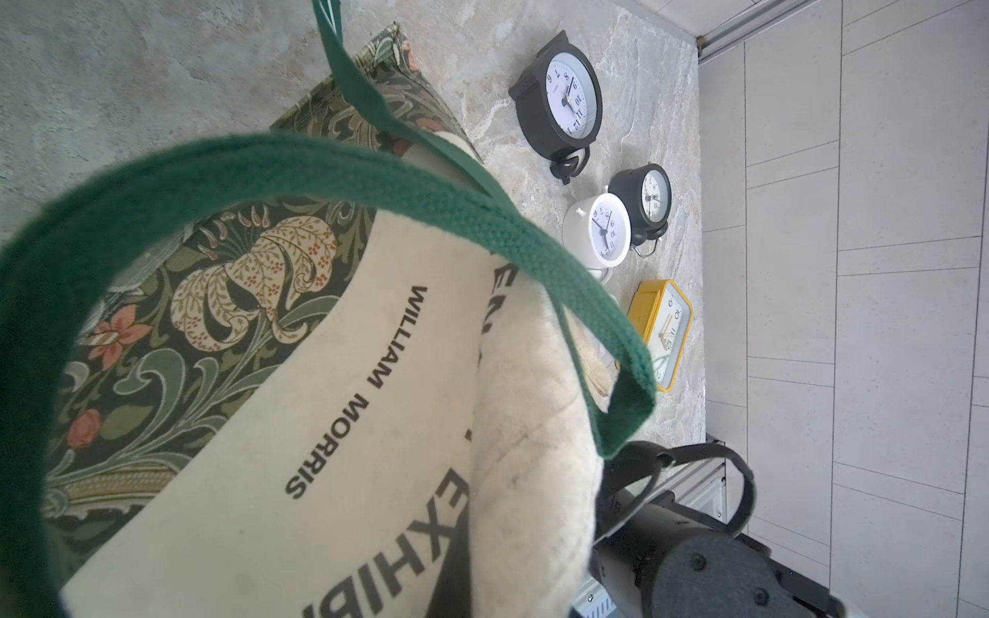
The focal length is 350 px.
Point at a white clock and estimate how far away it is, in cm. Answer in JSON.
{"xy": [604, 231], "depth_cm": 45.8}
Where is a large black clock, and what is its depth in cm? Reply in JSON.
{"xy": [570, 99], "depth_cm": 41.2}
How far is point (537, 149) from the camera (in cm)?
41.5
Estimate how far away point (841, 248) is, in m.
0.53
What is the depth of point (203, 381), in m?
0.16
